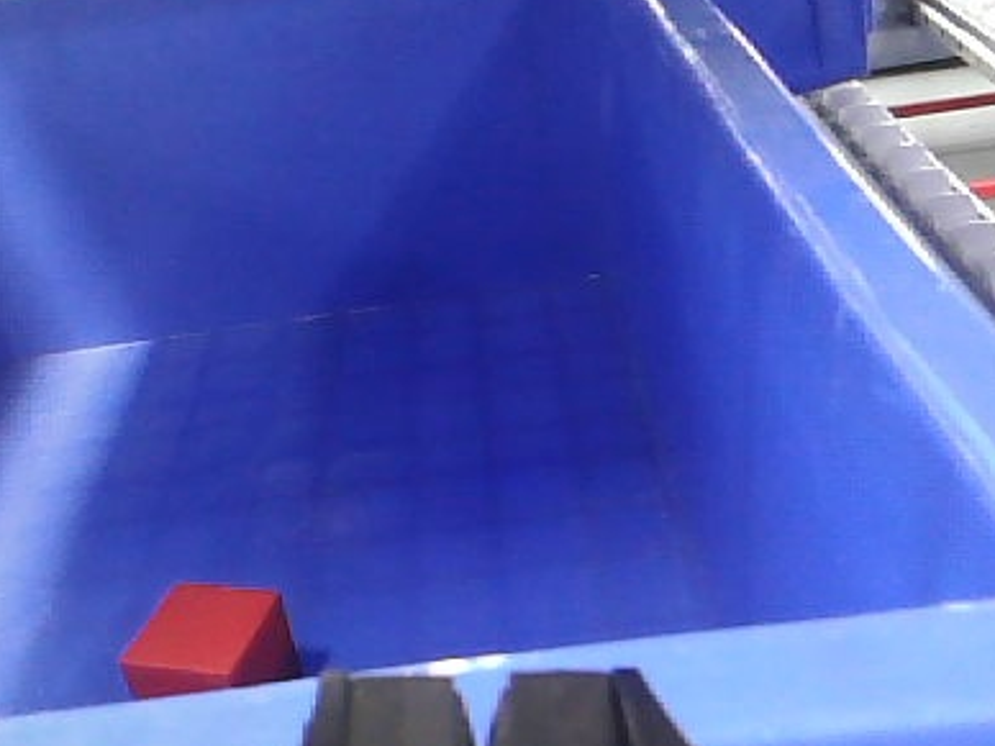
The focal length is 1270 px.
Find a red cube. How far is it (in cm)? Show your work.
Position in the image: (211, 637)
Opposite edges: (132, 645), (287, 627)
Size in the image = √((287 − 132)² + (645 − 627)²) = 156 px
True size ≈ 4.4 cm
Distance from the camera = focal length × true size ÷ size in the image = 1270 × 4.4 ÷ 156 = 35.8 cm
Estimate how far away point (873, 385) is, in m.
0.215
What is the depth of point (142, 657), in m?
0.361
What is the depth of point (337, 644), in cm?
40.6
